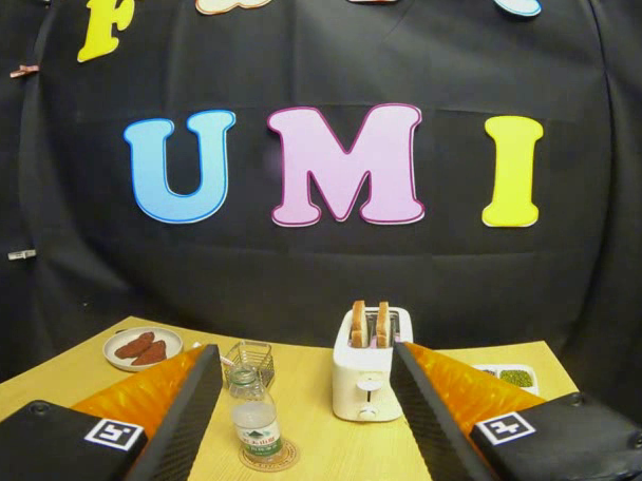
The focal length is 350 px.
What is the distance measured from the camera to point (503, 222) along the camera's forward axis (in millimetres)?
717

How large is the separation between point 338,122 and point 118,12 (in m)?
0.849

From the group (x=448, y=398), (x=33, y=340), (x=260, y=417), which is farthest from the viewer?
(x=33, y=340)

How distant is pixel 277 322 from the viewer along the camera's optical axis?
2.805 feet

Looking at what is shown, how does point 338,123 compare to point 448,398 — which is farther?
point 338,123

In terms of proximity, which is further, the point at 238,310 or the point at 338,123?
the point at 238,310

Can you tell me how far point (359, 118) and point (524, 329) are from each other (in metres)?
0.742

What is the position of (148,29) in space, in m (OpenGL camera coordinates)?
(-0.491, 0.677, -0.712)

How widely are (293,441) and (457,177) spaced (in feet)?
2.201

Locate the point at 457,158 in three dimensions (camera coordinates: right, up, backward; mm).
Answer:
(302, 199, -697)

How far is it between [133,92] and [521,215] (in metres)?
1.060

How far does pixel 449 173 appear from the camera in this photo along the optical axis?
707 millimetres

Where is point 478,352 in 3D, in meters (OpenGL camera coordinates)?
(0.354, -0.298, -0.688)

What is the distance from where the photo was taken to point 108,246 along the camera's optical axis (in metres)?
0.890

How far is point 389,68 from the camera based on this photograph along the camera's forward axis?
2.187 ft

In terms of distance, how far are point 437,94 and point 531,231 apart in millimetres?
425

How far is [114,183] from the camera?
0.835m

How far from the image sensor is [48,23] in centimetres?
73.5

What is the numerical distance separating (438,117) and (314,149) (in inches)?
11.39

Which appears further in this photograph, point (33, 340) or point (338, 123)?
point (33, 340)

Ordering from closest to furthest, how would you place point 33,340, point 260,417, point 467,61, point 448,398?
point 448,398
point 260,417
point 467,61
point 33,340

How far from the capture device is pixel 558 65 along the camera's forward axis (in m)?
0.599

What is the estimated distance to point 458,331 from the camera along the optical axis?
798 millimetres
